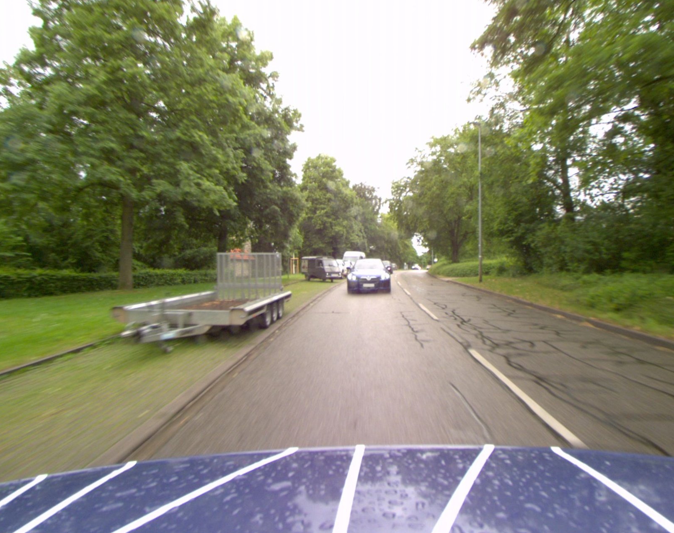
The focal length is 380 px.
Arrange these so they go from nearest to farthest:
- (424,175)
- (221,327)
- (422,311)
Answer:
(221,327) → (422,311) → (424,175)

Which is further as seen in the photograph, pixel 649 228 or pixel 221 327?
pixel 649 228

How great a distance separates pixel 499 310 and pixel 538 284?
16.1ft

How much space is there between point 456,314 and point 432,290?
7.87m

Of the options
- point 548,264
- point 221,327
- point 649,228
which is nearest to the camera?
point 221,327

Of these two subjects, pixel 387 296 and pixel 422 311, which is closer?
pixel 422 311

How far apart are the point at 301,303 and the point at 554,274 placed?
37.8 ft

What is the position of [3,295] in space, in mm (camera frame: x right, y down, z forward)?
(-14502, 1233, 17802)

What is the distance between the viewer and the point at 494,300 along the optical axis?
46.4ft

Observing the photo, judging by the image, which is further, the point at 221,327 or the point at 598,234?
the point at 598,234

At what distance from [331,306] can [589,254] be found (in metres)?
9.61

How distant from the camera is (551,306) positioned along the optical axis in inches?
429

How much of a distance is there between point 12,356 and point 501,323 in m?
9.33

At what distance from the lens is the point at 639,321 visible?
7613mm

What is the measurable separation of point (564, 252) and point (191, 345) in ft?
47.2

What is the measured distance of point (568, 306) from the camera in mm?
10340

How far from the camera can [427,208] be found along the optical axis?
32.3 metres

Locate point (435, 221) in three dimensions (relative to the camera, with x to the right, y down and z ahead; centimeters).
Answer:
(889, -397, 3304)

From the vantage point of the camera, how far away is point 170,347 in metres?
6.10

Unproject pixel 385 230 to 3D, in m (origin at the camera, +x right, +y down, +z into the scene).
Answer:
(10.31, -7.41, 77.24)

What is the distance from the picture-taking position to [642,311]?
7.77m

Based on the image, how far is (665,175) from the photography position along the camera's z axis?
13.5 m

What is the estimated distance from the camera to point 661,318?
7.12 m
